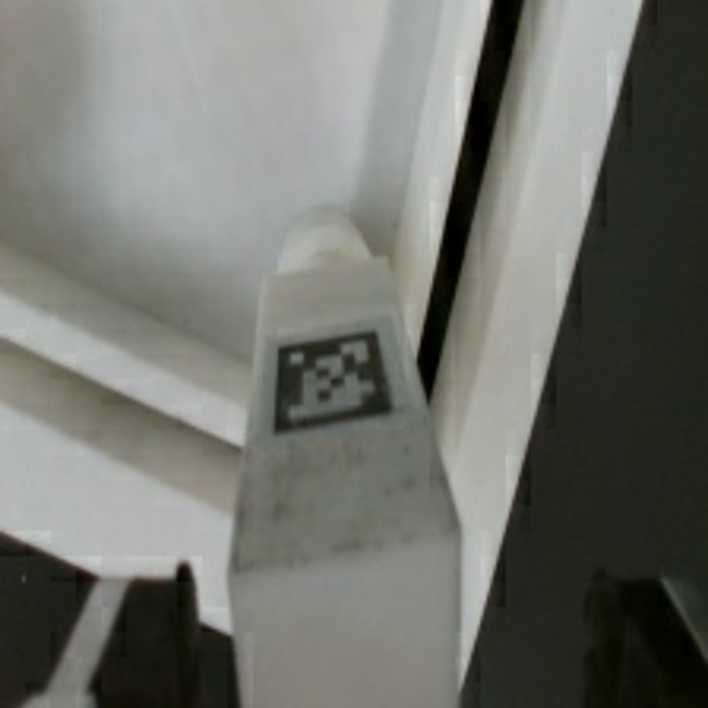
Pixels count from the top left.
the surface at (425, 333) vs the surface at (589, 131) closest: the surface at (589, 131)
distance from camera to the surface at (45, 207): 146 mm
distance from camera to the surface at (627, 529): 192 mm
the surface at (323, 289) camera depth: 112 mm
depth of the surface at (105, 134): 146 mm
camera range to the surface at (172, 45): 146 mm
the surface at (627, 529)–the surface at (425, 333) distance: 94 mm
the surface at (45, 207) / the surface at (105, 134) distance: 21 mm
